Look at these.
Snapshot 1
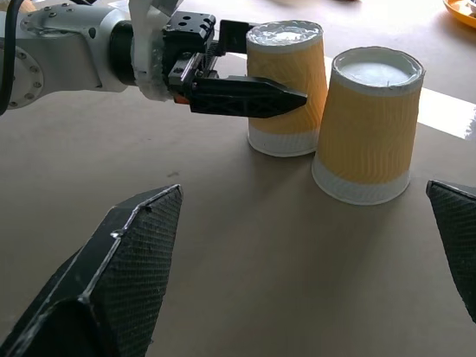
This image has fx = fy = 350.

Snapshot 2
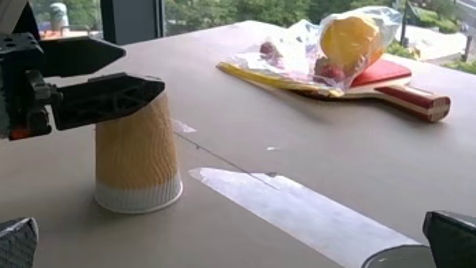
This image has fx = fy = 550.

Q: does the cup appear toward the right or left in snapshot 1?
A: right
